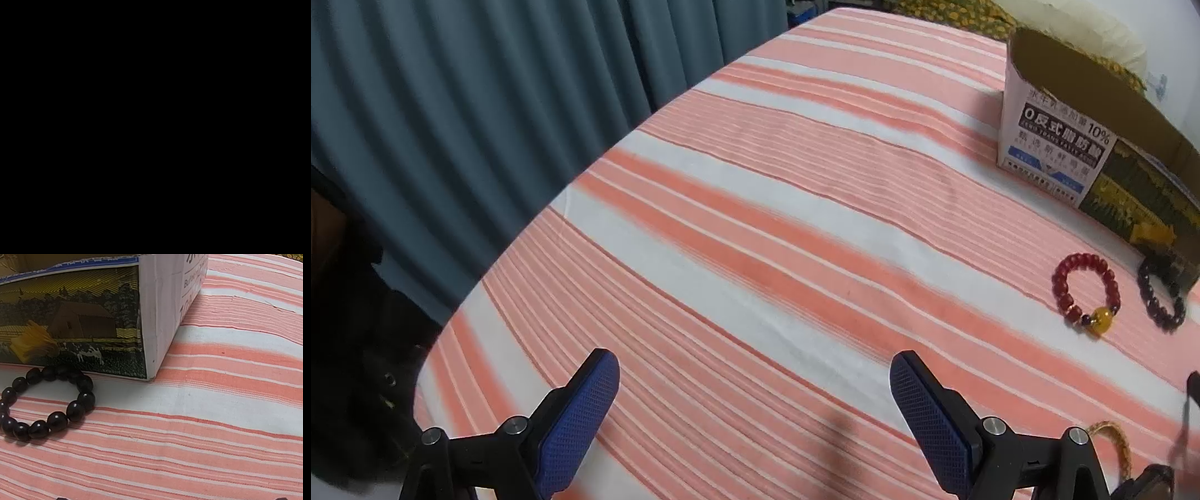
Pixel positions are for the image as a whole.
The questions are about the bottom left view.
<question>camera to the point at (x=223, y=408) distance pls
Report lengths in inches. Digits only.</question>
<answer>5.8</answer>
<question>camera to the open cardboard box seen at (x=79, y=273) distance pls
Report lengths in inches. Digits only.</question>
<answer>5.0</answer>
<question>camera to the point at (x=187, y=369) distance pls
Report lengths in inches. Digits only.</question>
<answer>6.9</answer>
